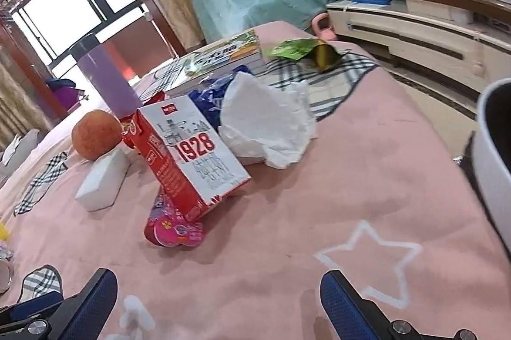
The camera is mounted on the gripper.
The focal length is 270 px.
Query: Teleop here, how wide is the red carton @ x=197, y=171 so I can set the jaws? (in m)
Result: 0.054 m.
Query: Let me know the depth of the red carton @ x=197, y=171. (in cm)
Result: 17.5 cm.
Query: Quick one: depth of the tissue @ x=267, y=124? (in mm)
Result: 195 mm.
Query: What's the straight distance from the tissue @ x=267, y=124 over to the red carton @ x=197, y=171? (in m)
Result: 0.066 m.
